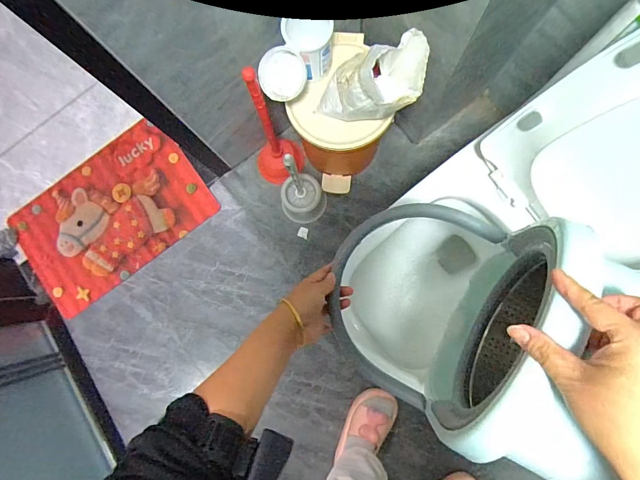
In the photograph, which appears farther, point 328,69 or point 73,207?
point 73,207

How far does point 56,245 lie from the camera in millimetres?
1186

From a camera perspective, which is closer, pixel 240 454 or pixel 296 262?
pixel 240 454

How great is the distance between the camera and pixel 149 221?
3.898 ft

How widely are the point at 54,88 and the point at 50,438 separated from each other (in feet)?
3.701

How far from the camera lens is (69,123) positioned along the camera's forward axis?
121.4 centimetres

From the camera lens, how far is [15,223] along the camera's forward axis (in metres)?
1.192

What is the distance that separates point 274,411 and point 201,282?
45.1 cm

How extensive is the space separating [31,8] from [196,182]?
0.726 m

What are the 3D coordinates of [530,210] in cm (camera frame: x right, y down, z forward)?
(39.0, -5.5, 70.3)

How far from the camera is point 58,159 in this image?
4.073 feet

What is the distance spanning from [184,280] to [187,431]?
0.935 meters

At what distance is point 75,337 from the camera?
45.52 inches

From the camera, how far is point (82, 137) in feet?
4.030

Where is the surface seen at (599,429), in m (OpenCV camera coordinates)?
(0.174, 0.118, 0.238)

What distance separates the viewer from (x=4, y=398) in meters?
0.931

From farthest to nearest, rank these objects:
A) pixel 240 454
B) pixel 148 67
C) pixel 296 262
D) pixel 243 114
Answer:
pixel 296 262, pixel 243 114, pixel 148 67, pixel 240 454

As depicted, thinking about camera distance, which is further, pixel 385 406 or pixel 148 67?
pixel 385 406

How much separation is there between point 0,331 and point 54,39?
0.894 m

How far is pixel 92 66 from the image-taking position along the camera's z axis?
1.875 ft

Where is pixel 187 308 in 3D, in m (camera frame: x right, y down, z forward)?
(-0.415, 0.216, 1.170)

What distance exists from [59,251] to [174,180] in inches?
16.77

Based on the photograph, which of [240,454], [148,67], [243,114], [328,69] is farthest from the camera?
[243,114]
